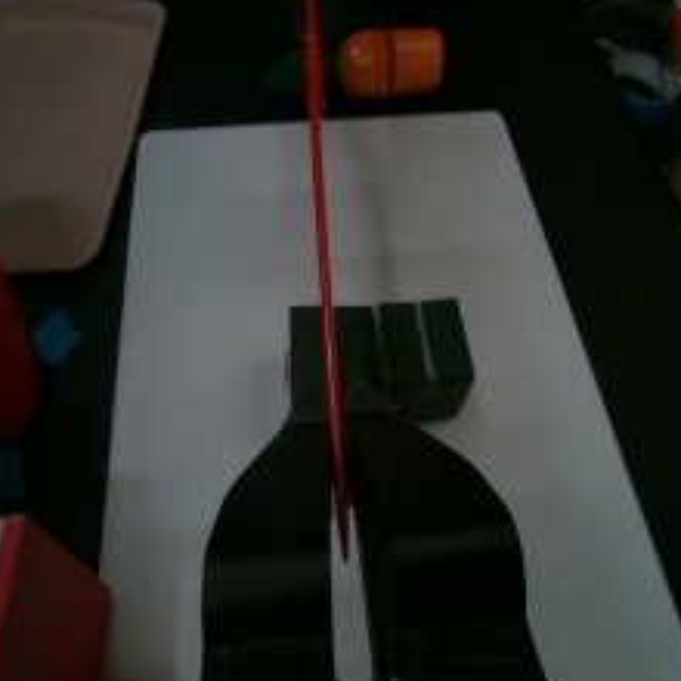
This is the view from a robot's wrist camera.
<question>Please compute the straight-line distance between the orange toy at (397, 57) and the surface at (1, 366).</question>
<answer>30.5 cm</answer>
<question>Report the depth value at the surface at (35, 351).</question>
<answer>27.5 cm</answer>
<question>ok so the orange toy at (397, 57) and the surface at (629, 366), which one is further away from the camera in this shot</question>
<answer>the orange toy at (397, 57)</answer>
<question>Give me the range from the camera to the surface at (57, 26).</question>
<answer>42.0 cm</answer>
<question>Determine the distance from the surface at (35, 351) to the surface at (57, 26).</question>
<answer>27.4 cm</answer>
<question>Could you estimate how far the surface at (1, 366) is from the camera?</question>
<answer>22.3 cm</answer>
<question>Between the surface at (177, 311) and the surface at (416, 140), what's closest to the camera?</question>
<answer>the surface at (177, 311)</answer>
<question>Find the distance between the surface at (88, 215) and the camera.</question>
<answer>32.2 cm</answer>
